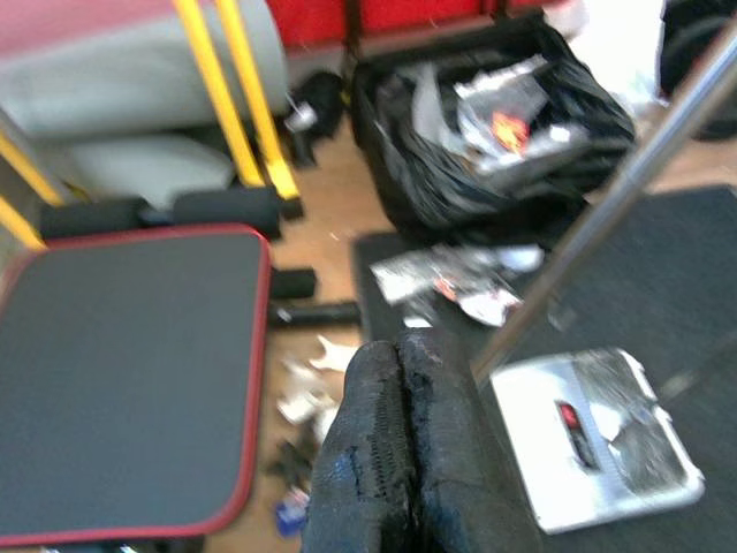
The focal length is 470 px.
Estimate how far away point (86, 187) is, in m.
1.01
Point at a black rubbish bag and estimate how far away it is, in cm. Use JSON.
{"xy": [433, 196], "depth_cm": 84.8}
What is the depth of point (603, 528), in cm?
72.2
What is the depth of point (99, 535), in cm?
34.8
